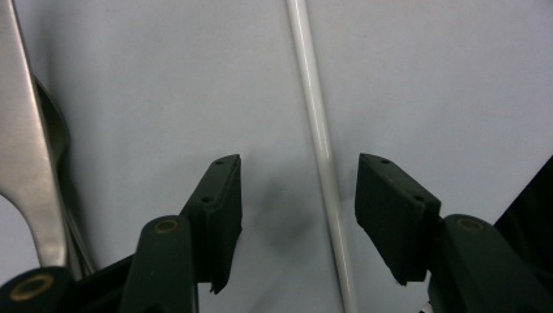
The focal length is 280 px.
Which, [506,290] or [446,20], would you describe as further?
[446,20]

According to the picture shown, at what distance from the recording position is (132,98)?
112 mm

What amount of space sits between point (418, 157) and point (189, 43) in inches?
4.05

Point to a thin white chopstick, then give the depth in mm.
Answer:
[320,131], 114 mm

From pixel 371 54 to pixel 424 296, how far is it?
0.099 m

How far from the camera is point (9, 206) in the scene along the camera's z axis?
0.373 ft

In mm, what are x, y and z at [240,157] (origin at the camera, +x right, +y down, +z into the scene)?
(-14, 0, 112)

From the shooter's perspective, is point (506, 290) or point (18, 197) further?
point (18, 197)

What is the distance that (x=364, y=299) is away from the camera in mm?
119

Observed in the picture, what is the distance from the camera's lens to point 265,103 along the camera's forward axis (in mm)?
114

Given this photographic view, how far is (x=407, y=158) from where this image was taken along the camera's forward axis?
0.116 meters

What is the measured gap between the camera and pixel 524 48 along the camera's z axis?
0.114 meters

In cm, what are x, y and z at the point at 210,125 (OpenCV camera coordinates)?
(-2.6, -1.2, 11.4)

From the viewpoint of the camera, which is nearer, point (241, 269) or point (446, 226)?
point (446, 226)

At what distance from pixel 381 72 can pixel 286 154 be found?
2.00 inches

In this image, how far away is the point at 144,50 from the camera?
0.366ft

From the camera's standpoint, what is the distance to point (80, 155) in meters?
0.113

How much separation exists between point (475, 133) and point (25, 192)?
0.561ft
